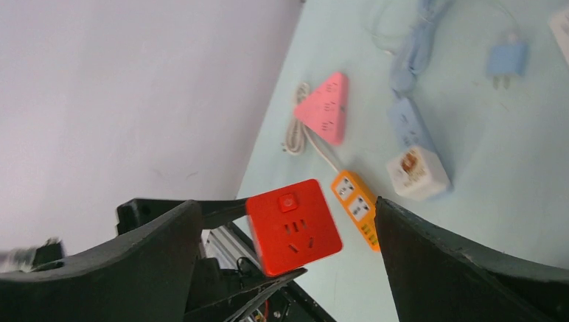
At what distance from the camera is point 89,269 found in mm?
66

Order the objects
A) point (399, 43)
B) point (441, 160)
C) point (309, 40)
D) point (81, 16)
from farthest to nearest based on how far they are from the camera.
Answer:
point (309, 40)
point (81, 16)
point (399, 43)
point (441, 160)

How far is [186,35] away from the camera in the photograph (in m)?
0.797

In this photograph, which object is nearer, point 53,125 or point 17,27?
point 17,27

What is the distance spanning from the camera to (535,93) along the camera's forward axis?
0.407 meters

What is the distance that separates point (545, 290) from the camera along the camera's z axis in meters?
0.049

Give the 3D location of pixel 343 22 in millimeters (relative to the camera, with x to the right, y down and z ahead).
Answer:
(135, -316, 723)

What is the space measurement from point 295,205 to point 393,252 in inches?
4.88

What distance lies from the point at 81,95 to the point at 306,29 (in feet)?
1.829

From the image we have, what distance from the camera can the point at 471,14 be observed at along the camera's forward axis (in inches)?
19.51

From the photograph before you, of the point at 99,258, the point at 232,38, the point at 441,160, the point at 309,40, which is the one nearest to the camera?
the point at 99,258

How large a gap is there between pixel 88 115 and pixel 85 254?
76.4 cm

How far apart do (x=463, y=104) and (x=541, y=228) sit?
20.0 cm

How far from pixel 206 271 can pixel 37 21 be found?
66.4cm

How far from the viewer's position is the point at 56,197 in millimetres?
726

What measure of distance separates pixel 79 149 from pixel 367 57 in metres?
0.670

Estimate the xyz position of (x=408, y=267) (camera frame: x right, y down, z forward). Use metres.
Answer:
(0.042, 0.036, 0.106)

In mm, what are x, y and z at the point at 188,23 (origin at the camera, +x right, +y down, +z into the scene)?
(-239, -340, 791)

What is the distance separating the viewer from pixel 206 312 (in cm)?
21.9

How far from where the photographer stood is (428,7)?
55.8cm

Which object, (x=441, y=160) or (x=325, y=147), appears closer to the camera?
(x=441, y=160)

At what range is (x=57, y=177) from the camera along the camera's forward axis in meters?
0.719

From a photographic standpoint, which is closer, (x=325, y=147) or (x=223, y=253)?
(x=325, y=147)
